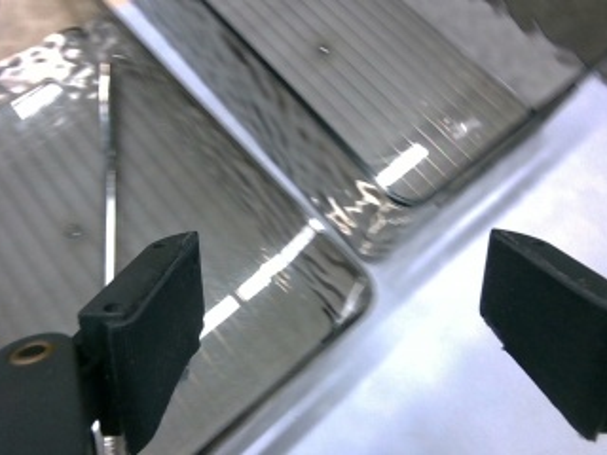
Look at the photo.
I'd like to know the distance between point x=463, y=35 and point x=349, y=308. Use centimeters. Number only.
Answer: 19.2
How far is point x=452, y=351 from where the picture was taken, in centimeters? Number only.
Answer: 20.1
What's the depth of point x=349, y=308 in this frame, in centimeters? Number only.
Answer: 20.7
Say whether point x=368, y=99 is located less than 10 centimeters from the camera that shot this. Reply YES or NO.
Answer: NO
Point x=463, y=35 is how far from the camera, in centimeters? Number only.
Answer: 26.3
Depth estimate for point x=80, y=175, please. Use centimeters. Number only.
Answer: 22.9
camera to point x=386, y=298 distance pls
Use centimeters. Number only.
Answer: 21.0
